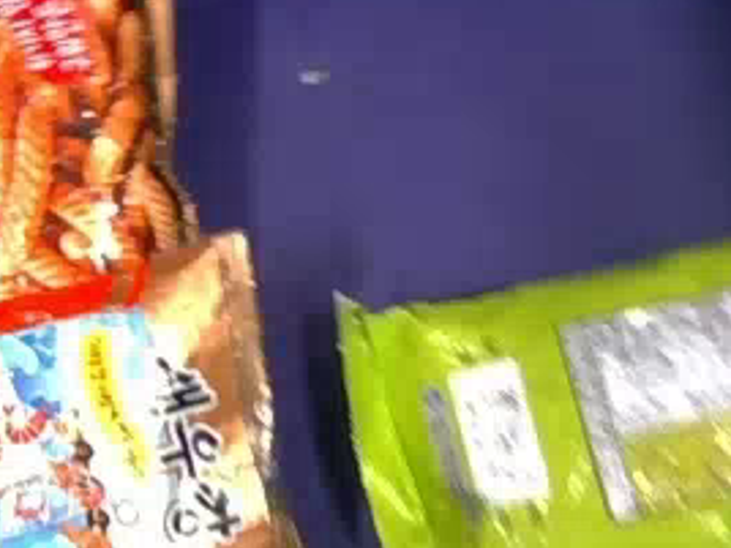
If I'm looking through this camera, how far away is point <274, 129> (mm)? No need to be exact. Answer: 378 mm or so.
How far into the scene is point <666, 516>, counting from the camera (mm)? No need to be exact. Answer: Around 278 mm.
So how far away from us is point <503, 410> in this picture (mm)? No need to be exact. Answer: It's about 295 mm away.
what depth is point <173, 470> at
(Unit: mm) No need to be exact. Answer: Close to 299 mm.
Estimate the real-world distance between point <173, 470> and point <69, 415>. (Unit: mm) No need to be exact. Answer: Around 32 mm.
